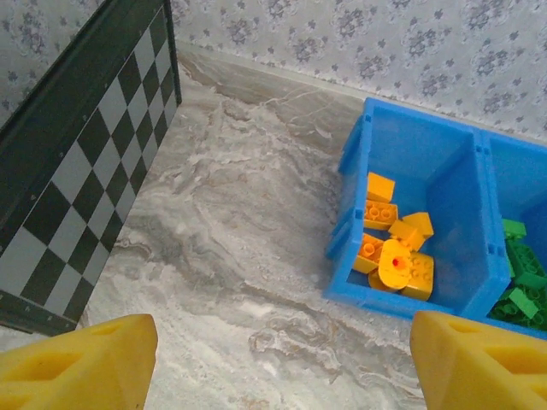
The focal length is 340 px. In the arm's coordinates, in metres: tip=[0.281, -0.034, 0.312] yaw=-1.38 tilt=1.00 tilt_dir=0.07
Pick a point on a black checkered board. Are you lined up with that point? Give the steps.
Black checkered board: at (78, 171)
Going straight down, the gripper lands at: (232, 385)
Gap right in the image ≈ -0.150 m
Gap up in the image ≈ 0.155 m
Image right, in the arm's axes = (cos(yaw), sin(yaw)) = (cos(-1.38), sin(-1.38)) = (0.190, -0.982)
Image up, in the arm's axes = (-sin(yaw), cos(yaw)) = (0.982, 0.190)
Move = gap right × image right + gap up × image up = -0.150 × (0.190, -0.982) + 0.155 × (0.982, 0.190) = (0.124, 0.177) m
Target = tip + move = (0.281, -0.034) + (0.124, 0.177) = (0.405, 0.143) m
Length of the move = √(0.124² + 0.177²) = 0.216 m
Lined up (within 0.02 m)? 0.216 ≥ 0.02, so no
